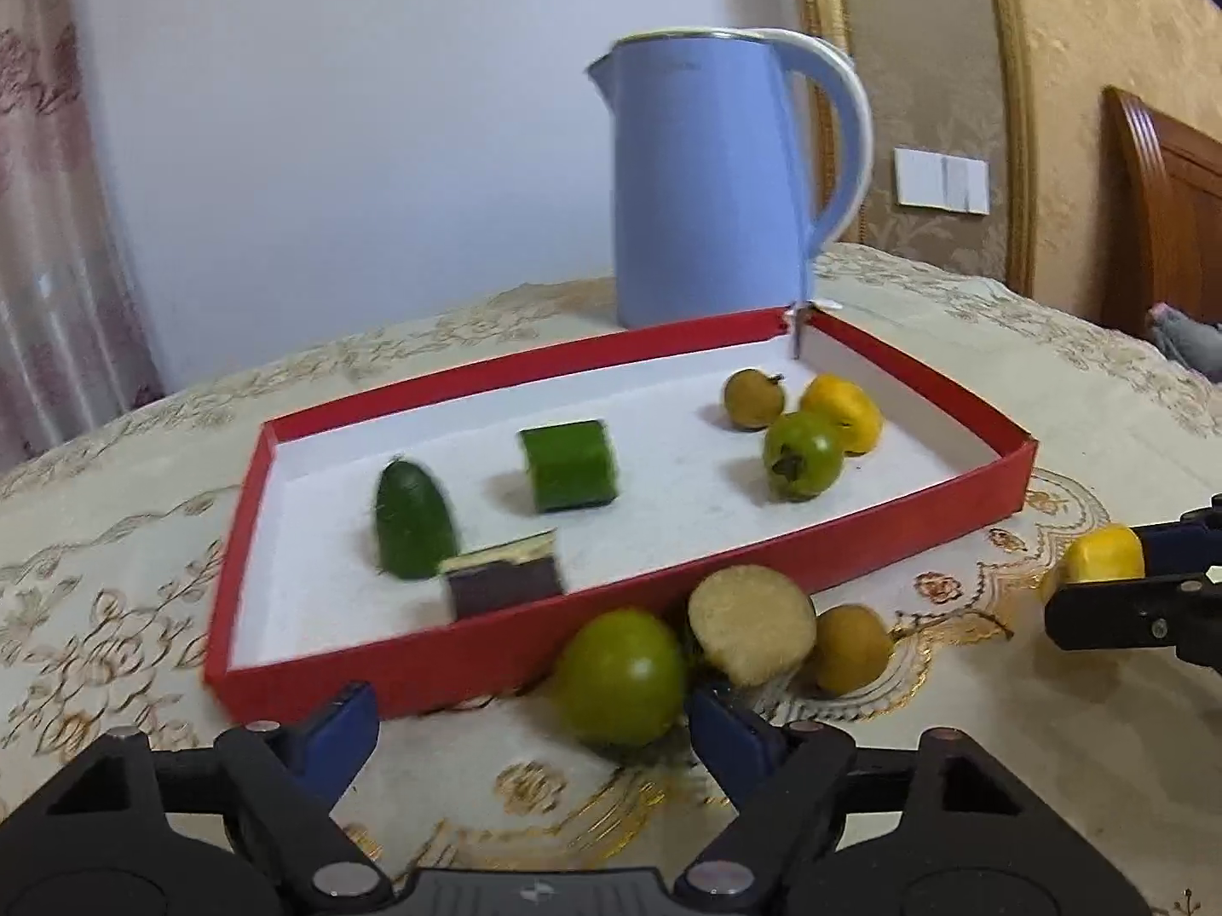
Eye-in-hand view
For a time-of-flight sensor at the lens, would the green cut chunk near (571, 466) or the green fruit near (623, 673) return its echo later? Answer the green fruit near (623, 673) or the green cut chunk. the green cut chunk
Would choosing the green cut chunk be an error if the request was for whichever of the green cut chunk and the yellow fruit near (831, 396) is further left in the image? no
Suppose a light puff of air blows the yellow fruit near (831, 396) slightly toward the camera's left. Do the yellow fruit near (831, 396) and the green cut chunk end up further apart or closer together? closer together
A gripper starting at the camera moves straight at a fixed speed. Which of the yellow fruit near (831, 396) or the green fruit near (623, 673) takes more time to reach? the yellow fruit
